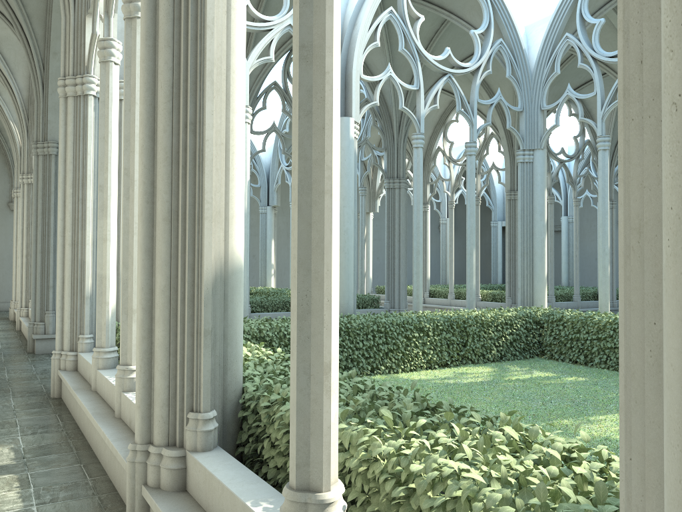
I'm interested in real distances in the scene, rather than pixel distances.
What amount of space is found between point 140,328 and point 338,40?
6.99ft

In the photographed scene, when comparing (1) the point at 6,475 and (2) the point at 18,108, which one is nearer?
(1) the point at 6,475

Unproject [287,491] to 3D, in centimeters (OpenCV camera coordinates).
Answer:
(-20, 90, 226)

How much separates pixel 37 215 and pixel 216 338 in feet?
31.3

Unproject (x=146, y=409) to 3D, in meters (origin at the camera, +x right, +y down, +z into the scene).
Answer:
(-1.17, 0.92, 3.55)

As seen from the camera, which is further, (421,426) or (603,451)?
(421,426)

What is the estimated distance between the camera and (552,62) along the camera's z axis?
38.0ft

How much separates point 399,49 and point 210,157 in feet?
25.3

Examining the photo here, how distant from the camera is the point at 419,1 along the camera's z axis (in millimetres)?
12694

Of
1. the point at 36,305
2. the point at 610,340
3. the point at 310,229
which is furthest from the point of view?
the point at 36,305

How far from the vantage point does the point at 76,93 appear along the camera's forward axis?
7513 mm

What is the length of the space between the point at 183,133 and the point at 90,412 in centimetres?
302

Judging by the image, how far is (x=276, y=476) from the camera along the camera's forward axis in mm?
3373

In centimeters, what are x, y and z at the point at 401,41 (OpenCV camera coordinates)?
(106, -376, 1034)

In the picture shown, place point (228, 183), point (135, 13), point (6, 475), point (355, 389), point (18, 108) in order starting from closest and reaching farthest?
point (355, 389) → point (228, 183) → point (6, 475) → point (135, 13) → point (18, 108)

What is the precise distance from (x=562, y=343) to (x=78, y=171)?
8.11 m

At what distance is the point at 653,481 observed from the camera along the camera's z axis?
1.02 meters

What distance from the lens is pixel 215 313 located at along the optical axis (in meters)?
3.56

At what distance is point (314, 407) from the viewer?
2246 mm

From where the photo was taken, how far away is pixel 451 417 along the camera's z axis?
111 inches

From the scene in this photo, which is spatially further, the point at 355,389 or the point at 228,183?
the point at 228,183

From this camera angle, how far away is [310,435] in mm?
2250

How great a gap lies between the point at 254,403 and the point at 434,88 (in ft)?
27.7
